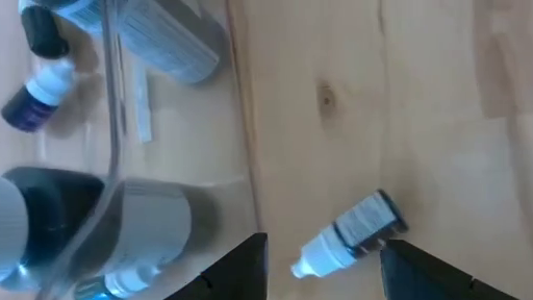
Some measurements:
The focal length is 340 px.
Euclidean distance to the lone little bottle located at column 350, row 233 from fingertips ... 17 mm.
